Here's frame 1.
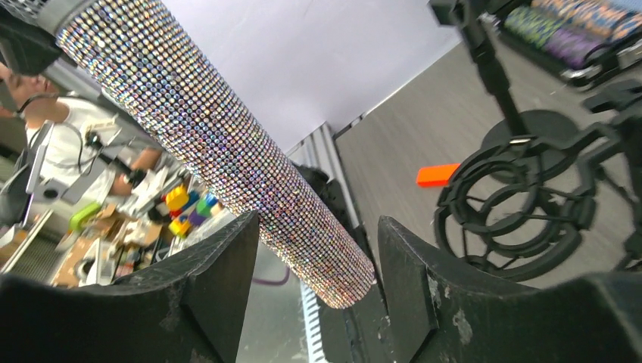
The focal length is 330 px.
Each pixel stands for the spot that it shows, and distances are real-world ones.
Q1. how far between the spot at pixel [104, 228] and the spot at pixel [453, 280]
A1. Estimated: 3792 mm.

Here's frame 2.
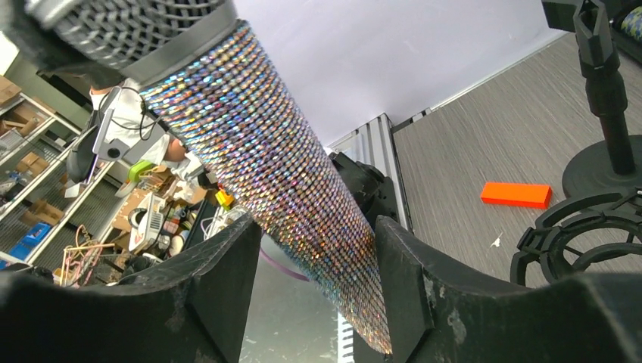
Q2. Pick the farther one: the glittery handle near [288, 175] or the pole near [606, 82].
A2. Looks like the pole.

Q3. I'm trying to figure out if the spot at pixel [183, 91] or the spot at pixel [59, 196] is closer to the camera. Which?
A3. The spot at pixel [183, 91], I think.

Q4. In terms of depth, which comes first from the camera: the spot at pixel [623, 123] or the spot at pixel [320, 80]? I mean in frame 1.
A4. Should be the spot at pixel [623, 123].

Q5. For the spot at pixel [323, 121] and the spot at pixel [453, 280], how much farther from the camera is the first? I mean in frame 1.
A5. Just about 698 mm.

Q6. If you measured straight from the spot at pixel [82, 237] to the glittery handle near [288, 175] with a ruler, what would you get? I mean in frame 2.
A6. That's roughly 4240 mm.

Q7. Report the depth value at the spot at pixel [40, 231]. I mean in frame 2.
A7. I'd say 3171 mm.

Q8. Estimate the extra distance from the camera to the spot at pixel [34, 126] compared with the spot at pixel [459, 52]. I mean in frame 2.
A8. The spot at pixel [34, 126] is farther by 2861 mm.

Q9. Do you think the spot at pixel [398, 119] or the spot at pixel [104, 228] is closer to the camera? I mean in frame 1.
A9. Should be the spot at pixel [398, 119].

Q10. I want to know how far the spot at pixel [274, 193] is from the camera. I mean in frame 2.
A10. Approximately 106 mm.

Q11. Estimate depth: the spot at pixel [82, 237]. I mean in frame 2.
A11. Close to 3448 mm.

